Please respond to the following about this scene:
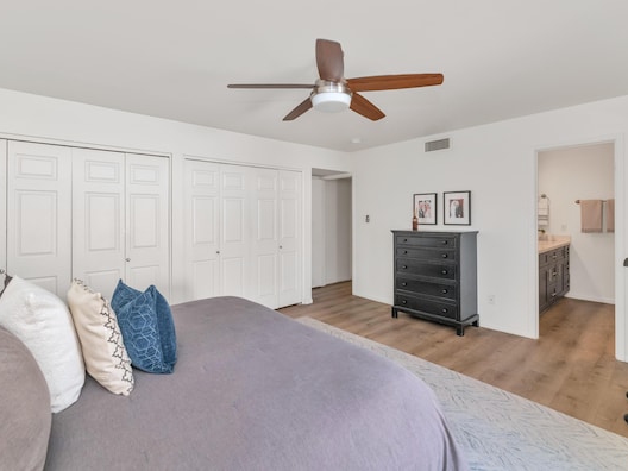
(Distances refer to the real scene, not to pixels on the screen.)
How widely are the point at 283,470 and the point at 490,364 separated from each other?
2.68m

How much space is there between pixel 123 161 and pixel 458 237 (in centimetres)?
375

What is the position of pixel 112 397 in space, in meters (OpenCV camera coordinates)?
(-0.76, 0.61, 1.14)

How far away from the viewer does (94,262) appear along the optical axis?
302cm

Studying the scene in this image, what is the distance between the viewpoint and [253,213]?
429 centimetres

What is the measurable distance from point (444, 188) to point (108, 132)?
3987mm

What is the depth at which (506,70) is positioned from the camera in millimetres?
2493

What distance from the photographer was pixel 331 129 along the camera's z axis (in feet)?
12.9

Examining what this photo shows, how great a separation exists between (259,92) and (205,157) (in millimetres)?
1358

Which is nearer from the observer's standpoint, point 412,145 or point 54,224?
point 54,224

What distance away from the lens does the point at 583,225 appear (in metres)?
5.15

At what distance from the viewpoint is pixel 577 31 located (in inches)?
79.0

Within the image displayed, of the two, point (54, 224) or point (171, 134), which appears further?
point (171, 134)

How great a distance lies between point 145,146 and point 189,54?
1.54 meters

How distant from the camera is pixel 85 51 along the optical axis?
2.05 meters

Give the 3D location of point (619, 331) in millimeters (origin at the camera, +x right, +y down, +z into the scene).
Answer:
(2764, 870, 3088)

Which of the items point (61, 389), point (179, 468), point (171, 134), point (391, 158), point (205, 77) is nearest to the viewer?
point (179, 468)

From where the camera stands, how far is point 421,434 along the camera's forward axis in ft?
4.09

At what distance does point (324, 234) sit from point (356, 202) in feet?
3.81

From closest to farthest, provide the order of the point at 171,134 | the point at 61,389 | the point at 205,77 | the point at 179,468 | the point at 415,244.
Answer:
the point at 179,468 < the point at 61,389 < the point at 205,77 < the point at 171,134 < the point at 415,244

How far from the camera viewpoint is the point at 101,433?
3.12ft

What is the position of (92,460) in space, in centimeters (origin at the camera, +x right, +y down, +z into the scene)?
(-62, 63, 85)
